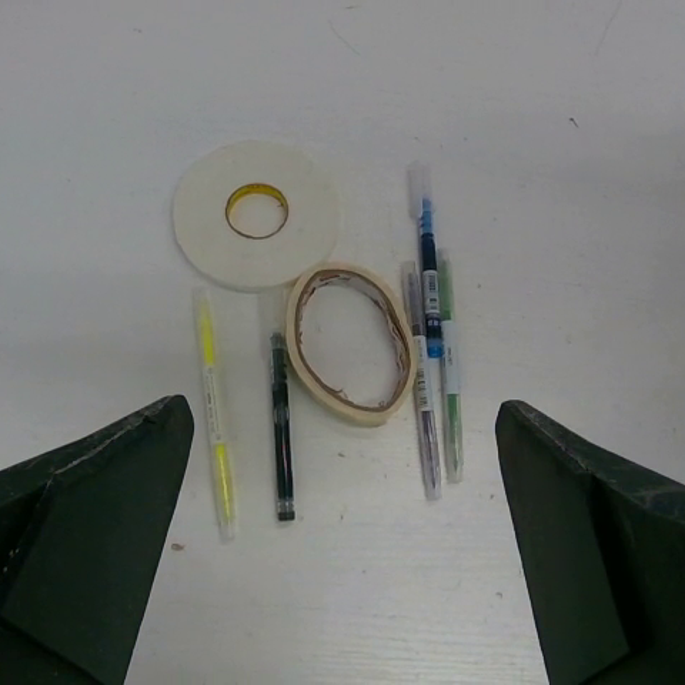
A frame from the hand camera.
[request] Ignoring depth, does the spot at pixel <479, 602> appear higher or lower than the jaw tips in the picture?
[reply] Lower.
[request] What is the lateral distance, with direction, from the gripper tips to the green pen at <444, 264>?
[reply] Right by 6.0 centimetres.
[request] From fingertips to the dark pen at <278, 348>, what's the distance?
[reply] About 20.5 centimetres.
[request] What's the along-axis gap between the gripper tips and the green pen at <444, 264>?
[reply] About 20.4 centimetres.
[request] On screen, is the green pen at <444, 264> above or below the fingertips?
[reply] Above.
